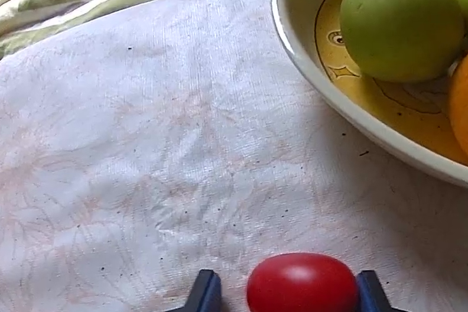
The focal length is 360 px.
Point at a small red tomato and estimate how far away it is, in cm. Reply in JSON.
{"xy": [302, 297], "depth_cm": 10.1}
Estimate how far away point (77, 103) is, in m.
0.172
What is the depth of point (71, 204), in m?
0.146
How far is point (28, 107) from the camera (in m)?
0.176
